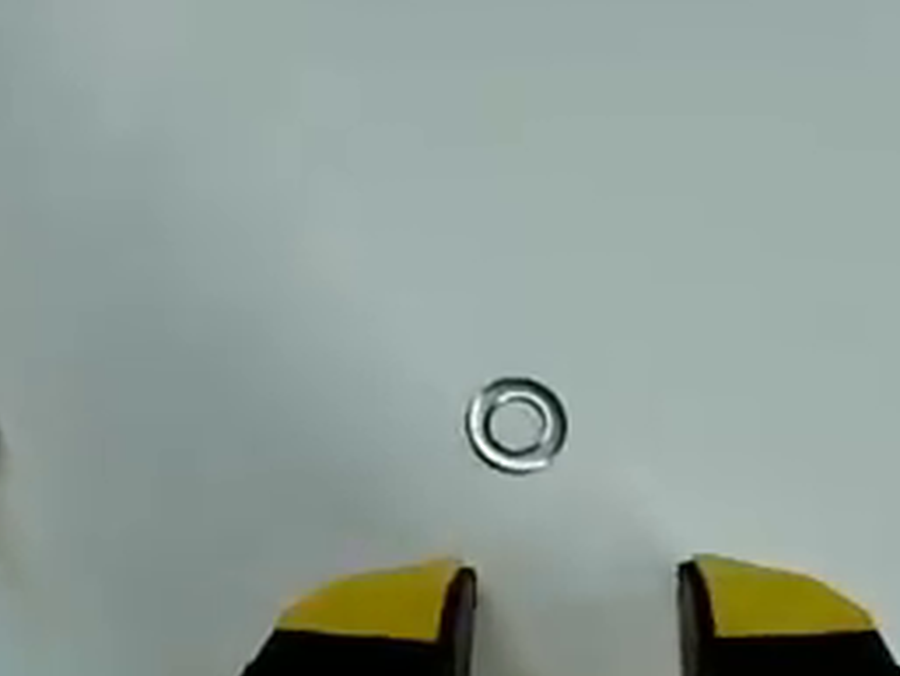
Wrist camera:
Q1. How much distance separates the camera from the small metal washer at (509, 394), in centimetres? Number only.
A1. 14.5

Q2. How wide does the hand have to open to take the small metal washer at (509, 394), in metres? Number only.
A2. 0.019

